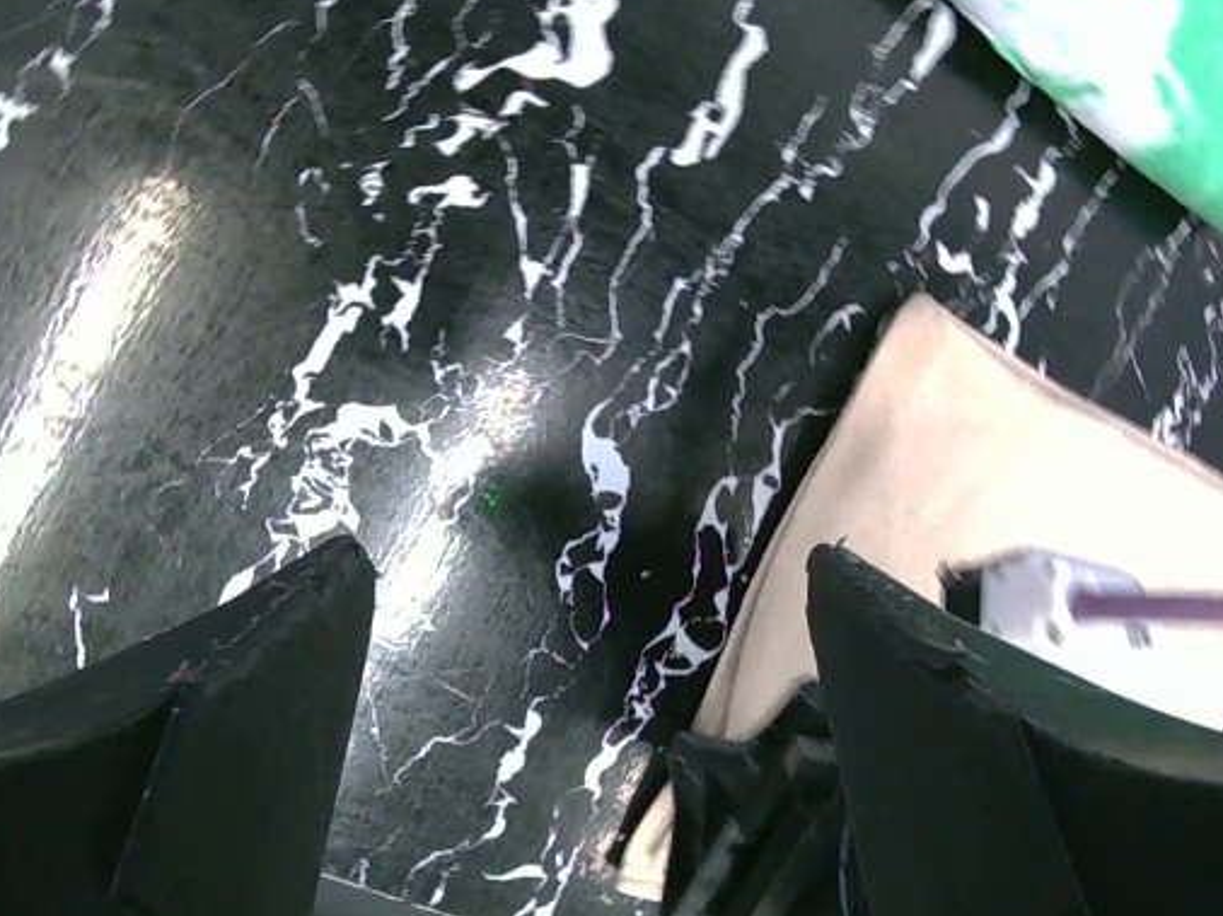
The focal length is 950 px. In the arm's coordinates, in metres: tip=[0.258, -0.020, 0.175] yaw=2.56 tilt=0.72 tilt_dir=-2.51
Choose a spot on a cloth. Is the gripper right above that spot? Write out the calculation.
Cloth: pixel (1187, 1)
Spot straight below the gripper: (450, 405)
Offset right in the image ≈ 0.239 m
Offset up in the image ≈ 0.134 m
Image right, in the arm's axes = (cos(yaw), sin(yaw)) = (cos(2.56), sin(2.56)) = (-0.836, 0.549)
Image up, in the arm's axes = (-sin(yaw), cos(yaw)) = (-0.549, -0.836)
Move = offset right * image right + offset up * image up = 0.239 * (-0.836, 0.549) + 0.134 * (-0.549, -0.836) = (-0.273, 0.019) m
Goal = tip + move = (0.258, -0.020) + (-0.273, 0.019) = (-0.015, -0.001) m
Length of the move = sqrt((-0.273)^2 + 0.019^2) = 0.274 m
Lined up (within 0.02 m)? 0.274 >= 0.02, so no
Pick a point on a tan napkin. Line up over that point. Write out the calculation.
Tan napkin: pixel (955, 460)
Spot straight below the gripper: (450, 405)
Offset right in the image ≈ 0.196 m
Offset up in the image ≈ -0.028 m
Image right, in the arm's axes = (cos(yaw), sin(yaw)) = (cos(2.56), sin(2.56)) = (-0.836, 0.549)
Image up, in the arm's axes = (-sin(yaw), cos(yaw)) = (-0.549, -0.836)
Move = offset right * image right + offset up * image up = 0.196 * (-0.836, 0.549) + (-0.028) * (-0.549, -0.836) = (-0.148, 0.131) m
Goal = tip + move = (0.258, -0.020) + (-0.148, 0.131) = (0.110, 0.111) m
Length of the move = sqrt((-0.148)^2 + 0.131^2) = 0.198 m
Lined up before moving (within 0.02 m)? 0.198 >= 0.02, so no
